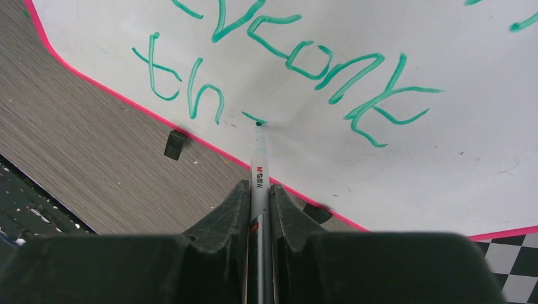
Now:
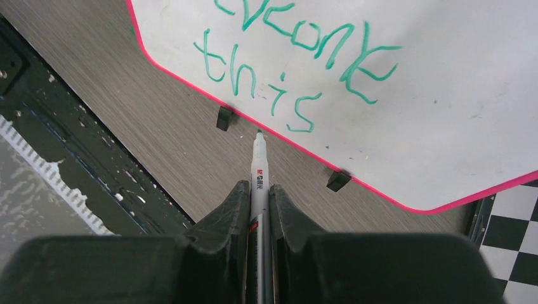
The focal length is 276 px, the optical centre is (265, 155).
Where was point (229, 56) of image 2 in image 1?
[187, 71]
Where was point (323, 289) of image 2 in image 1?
on the gripper
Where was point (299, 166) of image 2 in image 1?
hidden
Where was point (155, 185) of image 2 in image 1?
[77, 225]
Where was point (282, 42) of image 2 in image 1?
[272, 63]
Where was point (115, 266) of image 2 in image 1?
on the gripper
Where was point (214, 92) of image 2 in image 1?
[161, 111]
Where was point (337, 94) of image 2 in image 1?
[337, 132]
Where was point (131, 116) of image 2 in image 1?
[34, 136]
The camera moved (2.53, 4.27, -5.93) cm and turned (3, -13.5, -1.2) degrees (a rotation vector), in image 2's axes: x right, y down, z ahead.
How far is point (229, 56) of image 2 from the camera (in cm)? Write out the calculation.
In image 1: (187, 71)
Lens distortion: small
With the camera's turn undone = (187, 71) rotated by (-3, 13.5, 1.2) degrees = (256, 88)
Parallax in y = 88 - 56 = 32 px
Pixels from centre = 88 - 155 = -67 px
Depth = (focal length * move down - pixels from centre * move ahead) / parallax = (276 * 4.27 - (-67) * (-5.93)) / 32 = (1178.52 - 397.31) / 32 = 781.21 / 32 = 24.4 cm
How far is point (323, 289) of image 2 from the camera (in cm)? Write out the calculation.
In image 1: it moves with the camera, so can't triangulate
Depth by eye: about 3.3 cm
